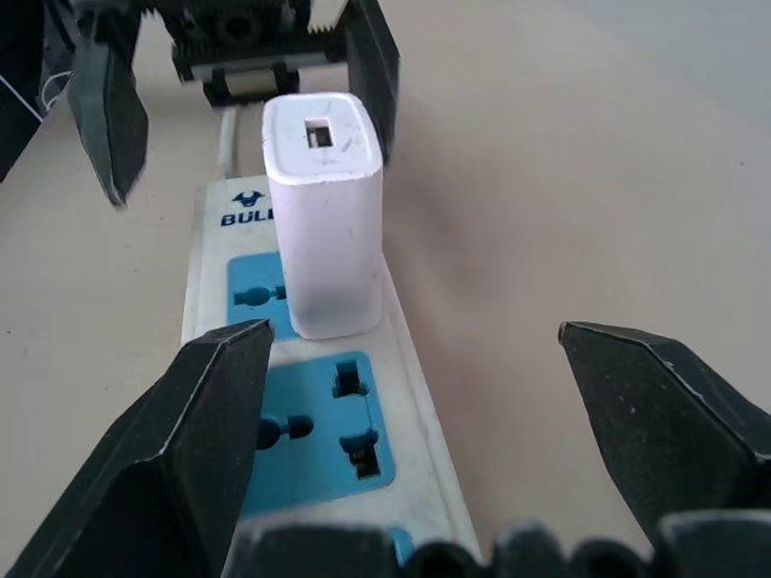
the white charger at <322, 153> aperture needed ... 23 mm
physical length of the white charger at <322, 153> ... 57 mm
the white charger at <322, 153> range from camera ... 98 mm
